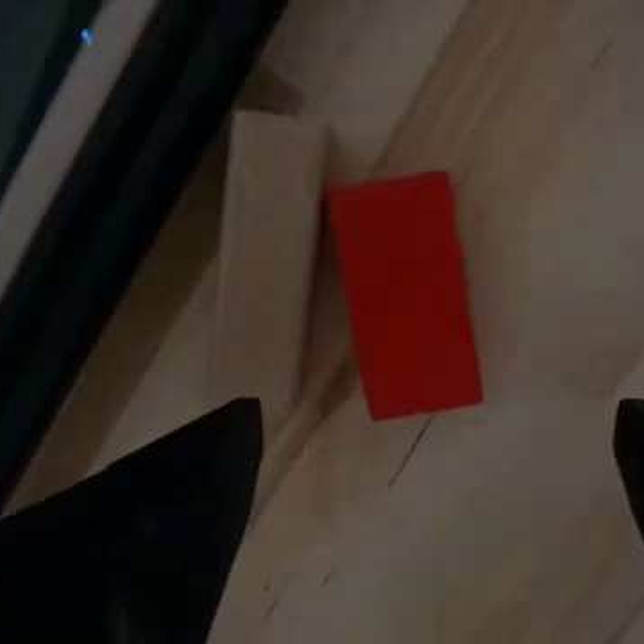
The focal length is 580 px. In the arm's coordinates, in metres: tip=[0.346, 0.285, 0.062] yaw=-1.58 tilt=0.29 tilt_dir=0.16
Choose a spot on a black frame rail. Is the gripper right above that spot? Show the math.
Black frame rail: pixel (158, 160)
Going straight down, the gripper lands at: (440, 391)
Gap right in the image ≈ -0.070 m
Gap up in the image ≈ 0.059 m
Image right, in the arm's axes = (cos(yaw), sin(yaw)) = (cos(-1.58), sin(-1.58)) = (-0.009, -1.000)
Image up, in the arm's axes = (-sin(yaw), cos(yaw)) = (1.000, -0.009)
Move = gap right * image right + gap up * image up = -0.070 * (-0.009, -1.000) + 0.059 * (1.000, -0.009) = (0.060, 0.069) m
New position = tip + move = (0.346, 0.285) + (0.060, 0.069) = (0.406, 0.354) m
Distance to move = sqrt(0.060^2 + 0.069^2) = 0.091 m
Lined up (within 0.02 m)? 0.091 >= 0.02, so no
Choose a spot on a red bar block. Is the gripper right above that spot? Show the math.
Red bar block: pixel (406, 296)
Going straight down, the gripper lands at: (440, 391)
Gap right in the image ≈ -0.008 m
Gap up in the image ≈ 0.025 m
Image right, in the arm's axes = (cos(yaw), sin(yaw)) = (cos(-1.58), sin(-1.58)) = (-0.009, -1.000)
Image up, in the arm's axes = (-sin(yaw), cos(yaw)) = (1.000, -0.009)
Move = gap right * image right + gap up * image up = -0.008 * (-0.009, -1.000) + 0.025 * (1.000, -0.009) = (0.025, 0.008) m
New position = tip + move = (0.346, 0.285) + (0.025, 0.008) = (0.371, 0.293) m
Distance to move = sqrt(0.025^2 + 0.008^2) = 0.026 m
Lined up (within 0.02 m)? 0.026 >= 0.02, so no
